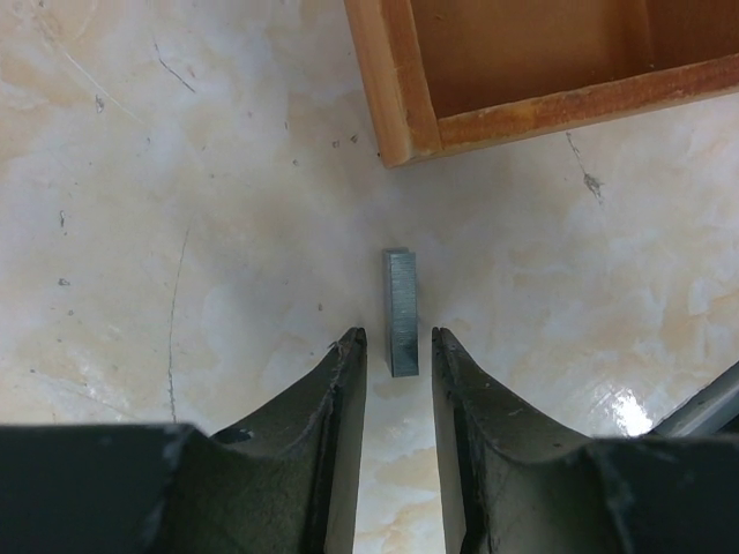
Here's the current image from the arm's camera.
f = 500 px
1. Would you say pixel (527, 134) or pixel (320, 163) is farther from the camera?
Pixel (320, 163)
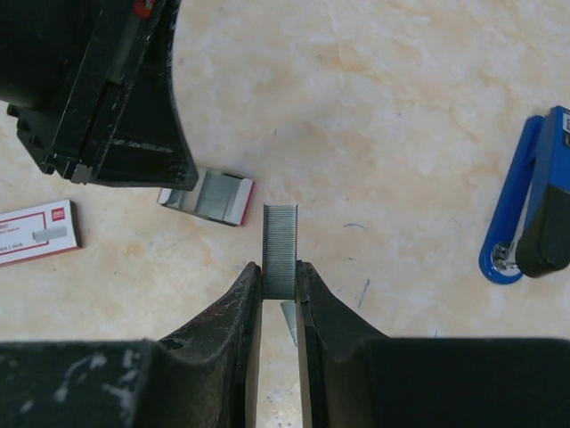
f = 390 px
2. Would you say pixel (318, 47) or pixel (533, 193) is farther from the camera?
Pixel (318, 47)
